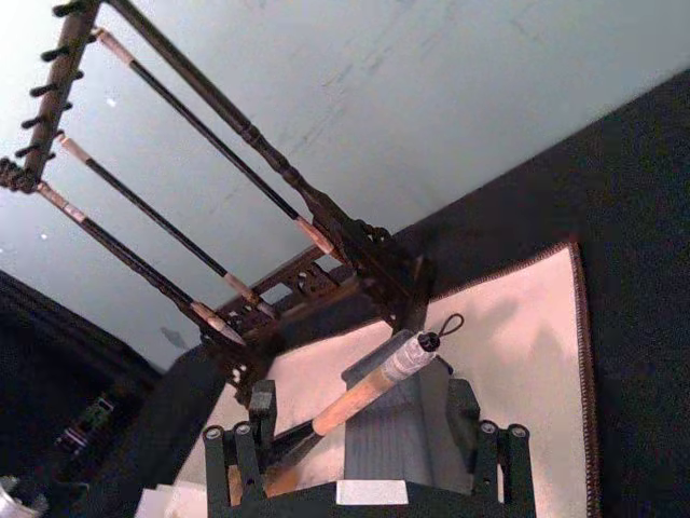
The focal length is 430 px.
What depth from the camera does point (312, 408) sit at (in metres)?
0.400

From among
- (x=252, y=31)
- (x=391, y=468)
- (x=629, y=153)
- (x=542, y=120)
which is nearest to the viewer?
(x=391, y=468)

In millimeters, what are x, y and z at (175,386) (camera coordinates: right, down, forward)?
(-331, 253, 837)

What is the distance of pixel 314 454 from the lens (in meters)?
0.345

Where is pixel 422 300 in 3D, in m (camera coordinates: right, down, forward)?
(0.069, 0.036, 0.367)

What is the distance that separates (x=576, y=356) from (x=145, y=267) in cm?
40.5

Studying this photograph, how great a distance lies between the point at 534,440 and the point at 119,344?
1.082 metres

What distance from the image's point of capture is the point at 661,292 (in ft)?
0.720

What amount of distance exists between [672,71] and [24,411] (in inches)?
47.88

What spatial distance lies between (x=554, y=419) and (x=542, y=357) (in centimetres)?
3.9

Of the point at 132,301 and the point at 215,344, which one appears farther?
the point at 132,301

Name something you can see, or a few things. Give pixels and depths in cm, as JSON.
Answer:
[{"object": "brush", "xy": [361, 397], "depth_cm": 23.7}]

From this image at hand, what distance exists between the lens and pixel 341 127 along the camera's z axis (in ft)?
1.516

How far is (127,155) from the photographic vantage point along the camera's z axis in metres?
0.593

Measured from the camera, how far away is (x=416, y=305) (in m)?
0.359

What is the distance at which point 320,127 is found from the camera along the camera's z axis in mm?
470

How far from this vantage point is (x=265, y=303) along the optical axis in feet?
1.400

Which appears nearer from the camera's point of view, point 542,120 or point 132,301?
point 542,120
